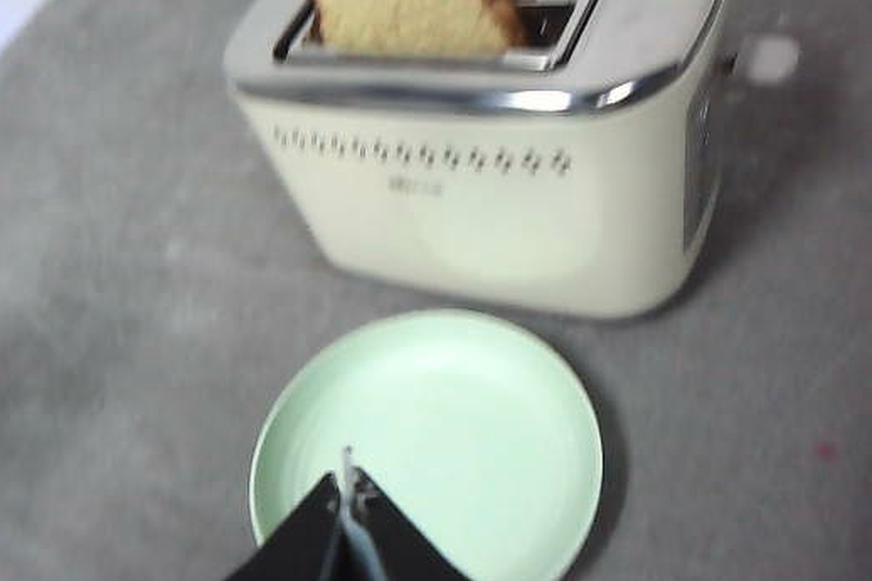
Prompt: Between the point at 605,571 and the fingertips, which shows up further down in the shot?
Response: The point at 605,571 is further down in the shot.

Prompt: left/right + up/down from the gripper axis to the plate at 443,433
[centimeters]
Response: It's 5.8 centimeters to the right and 13.9 centimeters down in the gripper's frame.

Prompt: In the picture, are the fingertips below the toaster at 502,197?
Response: Yes.

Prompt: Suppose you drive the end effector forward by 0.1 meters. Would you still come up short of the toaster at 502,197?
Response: Yes.

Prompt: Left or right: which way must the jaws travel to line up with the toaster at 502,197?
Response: Right, as far as I can tell.

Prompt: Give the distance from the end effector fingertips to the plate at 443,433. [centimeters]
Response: About 32.1 centimeters.

